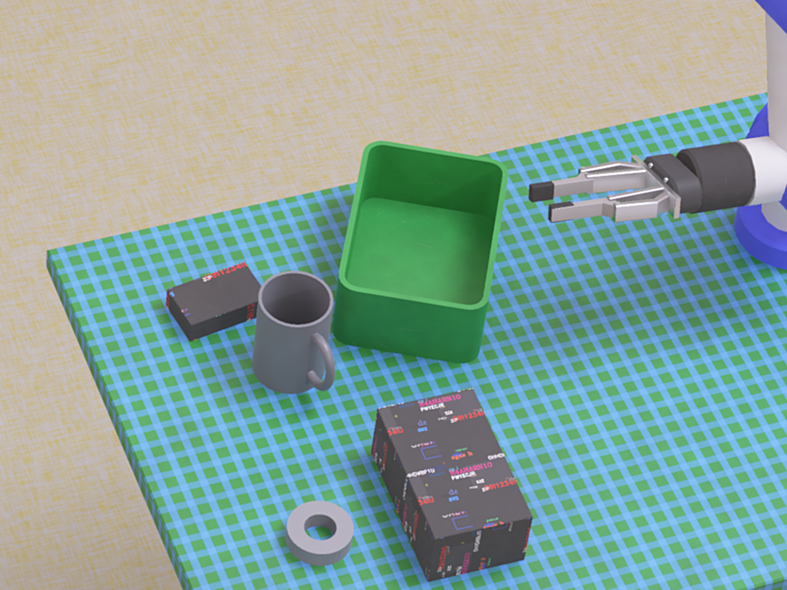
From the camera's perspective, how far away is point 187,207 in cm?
447.8

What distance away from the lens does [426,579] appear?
3.290 metres

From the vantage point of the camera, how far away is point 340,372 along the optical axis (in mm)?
3455

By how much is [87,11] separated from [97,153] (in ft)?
0.883

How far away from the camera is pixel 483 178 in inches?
140.71

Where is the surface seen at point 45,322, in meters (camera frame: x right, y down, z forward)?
(-0.440, 0.035, 4.325)

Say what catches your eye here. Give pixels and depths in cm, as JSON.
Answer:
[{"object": "box", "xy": [214, 301], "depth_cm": 346.8}, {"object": "mug", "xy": [293, 333], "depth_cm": 336.2}]

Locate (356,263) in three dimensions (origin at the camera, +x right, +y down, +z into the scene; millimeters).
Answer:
(-38, -32, 3552)

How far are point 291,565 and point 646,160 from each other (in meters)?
0.537

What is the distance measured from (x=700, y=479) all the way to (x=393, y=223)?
444 millimetres

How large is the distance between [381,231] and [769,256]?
16.11 inches

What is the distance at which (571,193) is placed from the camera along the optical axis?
336.9 cm

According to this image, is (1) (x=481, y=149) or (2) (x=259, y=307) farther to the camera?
(1) (x=481, y=149)

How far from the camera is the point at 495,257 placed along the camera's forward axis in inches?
136.46

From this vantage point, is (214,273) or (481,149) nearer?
(214,273)

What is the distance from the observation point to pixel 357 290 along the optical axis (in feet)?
11.216

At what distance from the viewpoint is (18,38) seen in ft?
15.278
